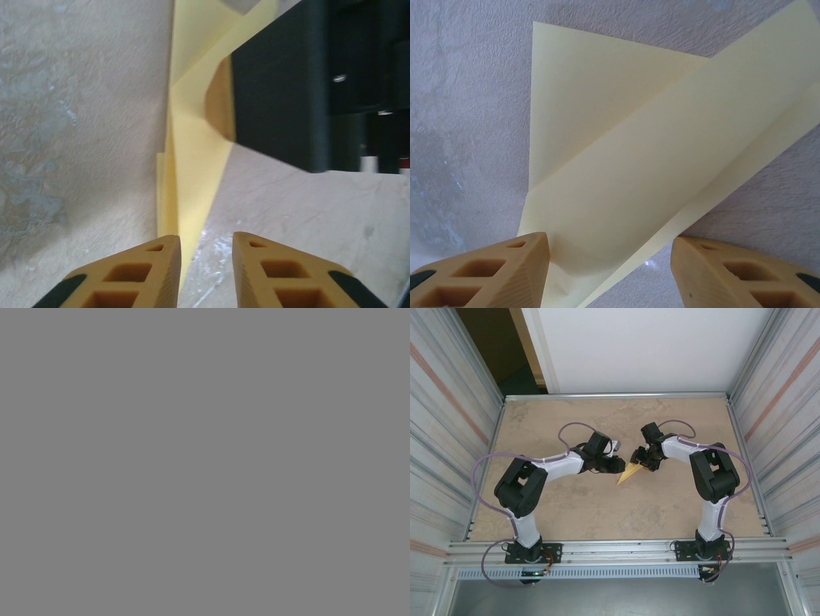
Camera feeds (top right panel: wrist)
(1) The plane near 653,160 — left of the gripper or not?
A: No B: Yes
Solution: A
